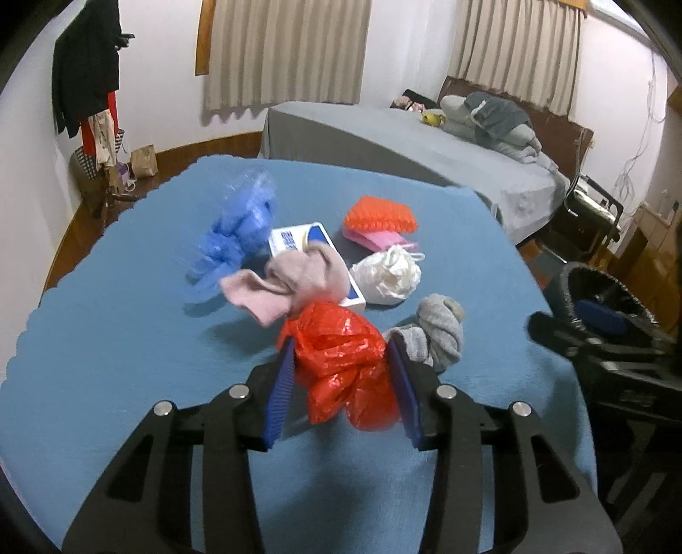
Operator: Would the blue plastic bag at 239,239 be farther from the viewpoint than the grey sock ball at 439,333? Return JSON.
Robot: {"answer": true}
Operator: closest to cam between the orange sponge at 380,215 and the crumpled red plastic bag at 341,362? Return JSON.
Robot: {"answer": "crumpled red plastic bag"}
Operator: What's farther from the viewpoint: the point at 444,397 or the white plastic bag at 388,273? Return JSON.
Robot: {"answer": "white plastic bag at 388,273"}
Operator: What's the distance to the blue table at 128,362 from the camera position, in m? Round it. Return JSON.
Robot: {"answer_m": 0.14}
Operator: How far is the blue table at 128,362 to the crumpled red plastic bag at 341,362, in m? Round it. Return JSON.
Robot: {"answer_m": 0.17}
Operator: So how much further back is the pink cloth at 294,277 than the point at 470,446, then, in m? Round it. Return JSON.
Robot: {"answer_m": 0.09}
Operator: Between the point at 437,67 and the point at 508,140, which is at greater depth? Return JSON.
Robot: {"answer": "point at 437,67"}
